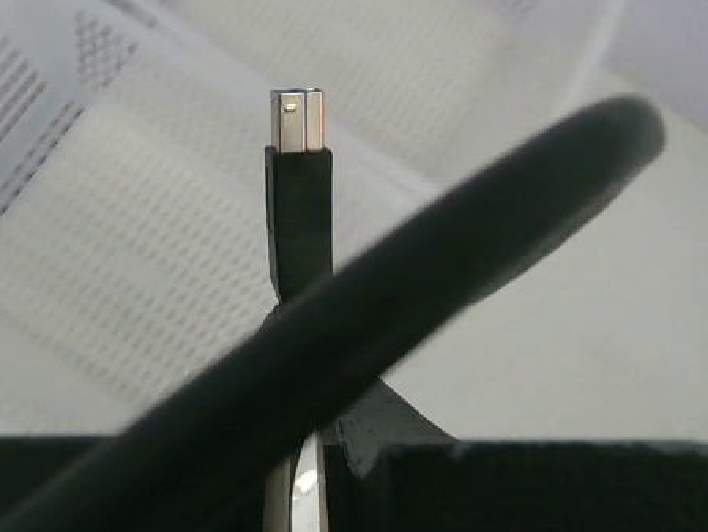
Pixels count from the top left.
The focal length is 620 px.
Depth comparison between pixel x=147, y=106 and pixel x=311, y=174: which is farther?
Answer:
pixel x=147, y=106
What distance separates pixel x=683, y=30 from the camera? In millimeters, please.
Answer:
544
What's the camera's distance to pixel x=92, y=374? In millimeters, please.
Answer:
456
